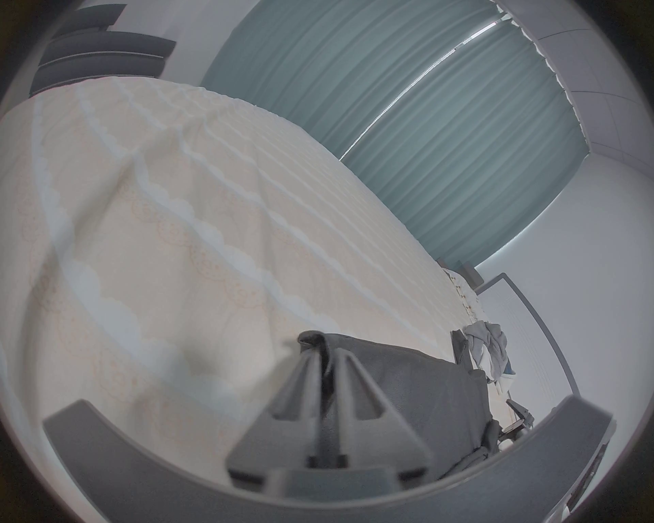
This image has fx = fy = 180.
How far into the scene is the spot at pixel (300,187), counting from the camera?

roughly 272 millimeters

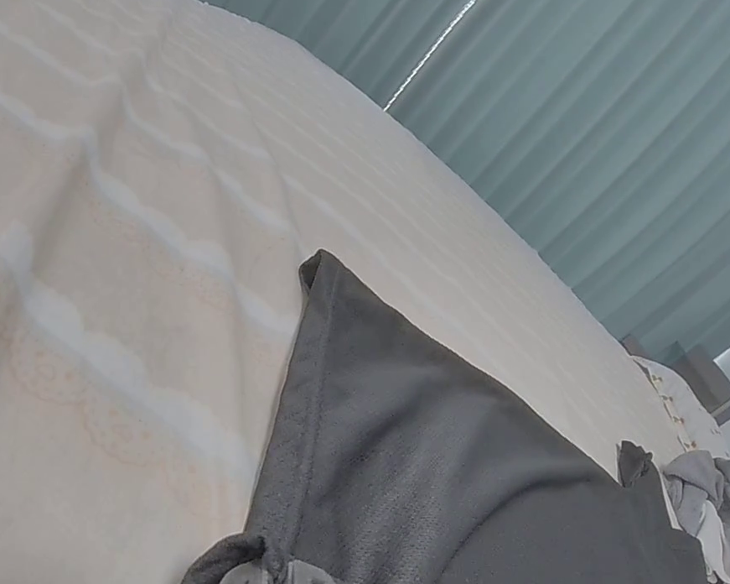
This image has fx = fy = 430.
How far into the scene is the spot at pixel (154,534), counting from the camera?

roughly 93 millimeters

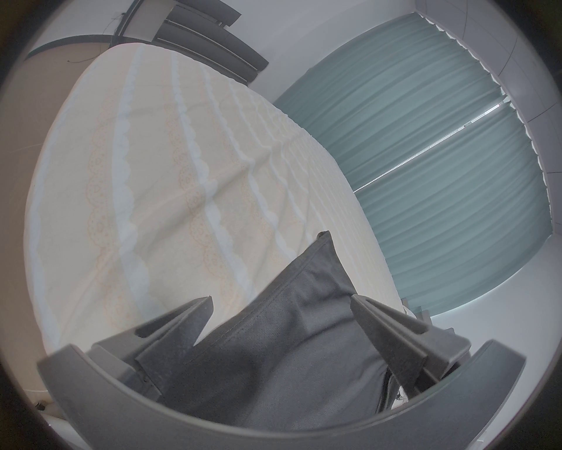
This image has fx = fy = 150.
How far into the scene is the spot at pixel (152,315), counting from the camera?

roughly 69 millimeters

